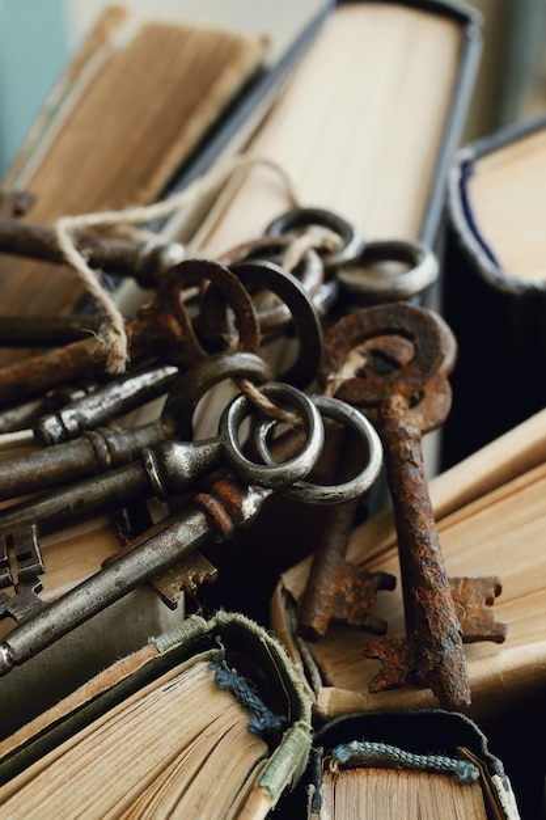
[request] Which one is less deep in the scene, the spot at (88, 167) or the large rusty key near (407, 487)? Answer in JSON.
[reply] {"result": "large rusty key near (407, 487)"}
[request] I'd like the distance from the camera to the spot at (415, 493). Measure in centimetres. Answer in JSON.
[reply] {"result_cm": 29.3}
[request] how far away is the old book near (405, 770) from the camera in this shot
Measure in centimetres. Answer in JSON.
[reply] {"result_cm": 25.8}
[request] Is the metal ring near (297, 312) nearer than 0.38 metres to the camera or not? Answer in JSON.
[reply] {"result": true}
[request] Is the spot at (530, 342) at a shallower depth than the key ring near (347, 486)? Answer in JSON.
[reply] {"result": false}
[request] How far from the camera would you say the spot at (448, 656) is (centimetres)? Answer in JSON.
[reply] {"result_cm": 27.0}
